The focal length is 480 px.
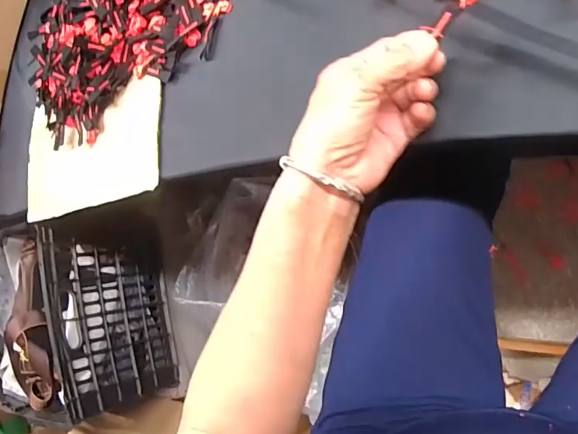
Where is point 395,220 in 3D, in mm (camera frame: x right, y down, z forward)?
(103, 4, 457)

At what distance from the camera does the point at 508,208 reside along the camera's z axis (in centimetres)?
97.4

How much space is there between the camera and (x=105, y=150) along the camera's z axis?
527 mm

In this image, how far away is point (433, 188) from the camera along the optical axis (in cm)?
49.3

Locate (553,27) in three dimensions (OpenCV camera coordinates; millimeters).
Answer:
(177, -143, 288)

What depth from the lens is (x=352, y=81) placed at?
0.282m

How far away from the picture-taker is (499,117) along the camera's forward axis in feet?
1.012

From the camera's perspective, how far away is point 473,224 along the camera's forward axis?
436mm

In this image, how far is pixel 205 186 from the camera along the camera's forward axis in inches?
37.03

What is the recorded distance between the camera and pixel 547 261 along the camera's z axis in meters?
0.927

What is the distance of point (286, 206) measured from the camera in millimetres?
299
